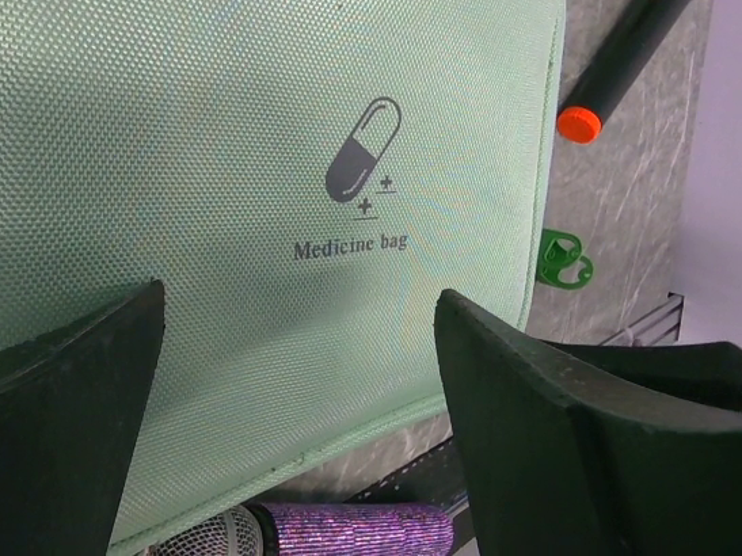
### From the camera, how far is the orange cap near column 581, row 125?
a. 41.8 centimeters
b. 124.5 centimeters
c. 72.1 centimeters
a

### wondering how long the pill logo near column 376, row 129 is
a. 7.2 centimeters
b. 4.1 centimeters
b

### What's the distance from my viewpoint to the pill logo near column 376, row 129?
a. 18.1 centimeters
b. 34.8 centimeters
a

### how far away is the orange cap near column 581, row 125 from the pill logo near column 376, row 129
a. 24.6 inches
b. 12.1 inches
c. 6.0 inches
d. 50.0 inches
b

